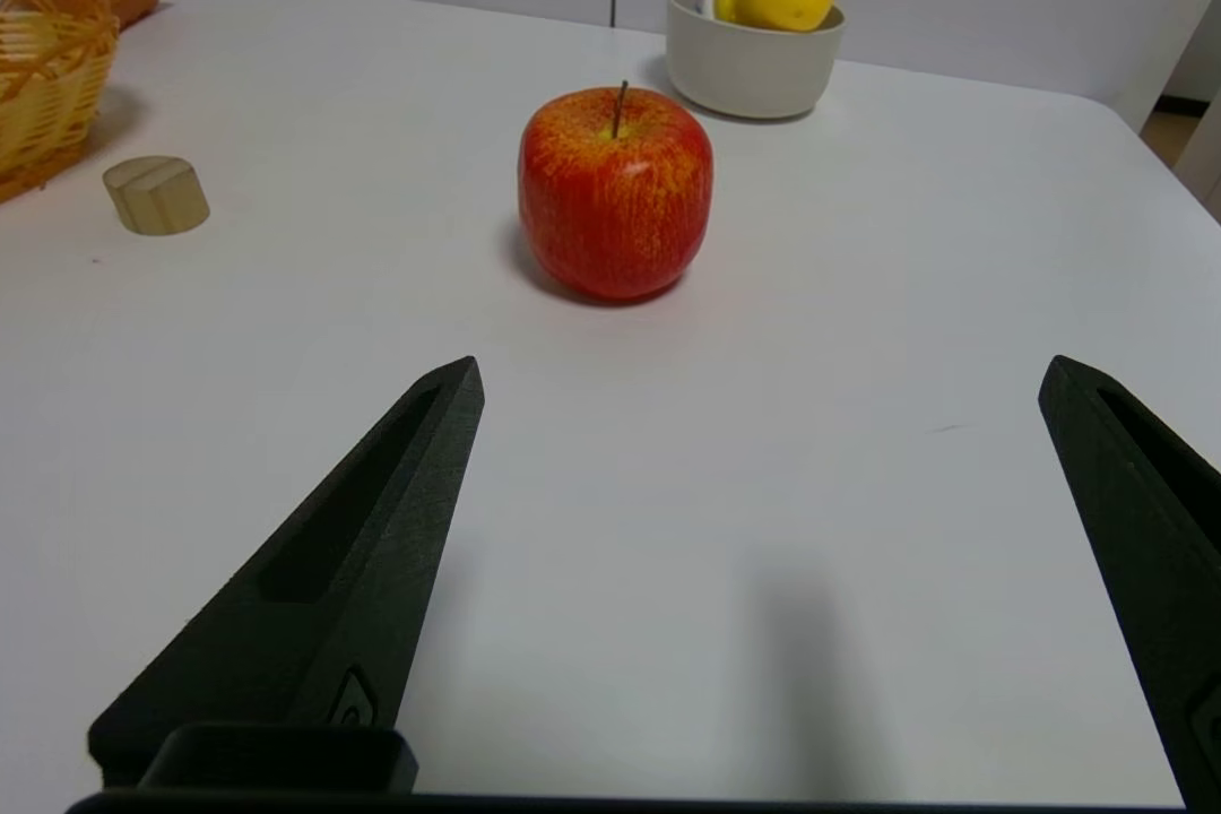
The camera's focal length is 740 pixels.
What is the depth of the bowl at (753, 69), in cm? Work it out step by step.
Actual size ~ 10.8 cm
Edge pixels: (665, 56), (832, 66)
Size in the image = sqrt((832 - 665)**2 + (66 - 56)**2) = 167 px
Distance from the camera = focal length * actual size / size in the image = 740 * 10.8 / 167 = 47.9 cm
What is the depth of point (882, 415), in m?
0.277
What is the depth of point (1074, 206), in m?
0.438
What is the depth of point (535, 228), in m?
0.292
